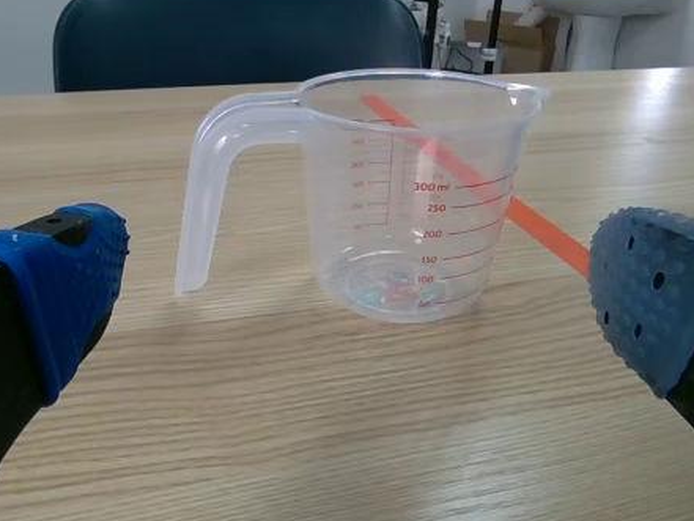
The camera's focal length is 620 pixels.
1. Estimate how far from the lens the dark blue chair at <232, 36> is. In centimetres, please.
71.7 cm
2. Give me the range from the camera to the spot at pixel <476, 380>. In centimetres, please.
22.6 cm
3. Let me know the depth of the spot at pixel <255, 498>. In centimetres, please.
17.4 cm
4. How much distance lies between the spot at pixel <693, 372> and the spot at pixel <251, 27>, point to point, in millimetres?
716 mm
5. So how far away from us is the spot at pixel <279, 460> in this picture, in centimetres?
18.6 cm
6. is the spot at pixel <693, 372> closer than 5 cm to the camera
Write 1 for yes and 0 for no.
0
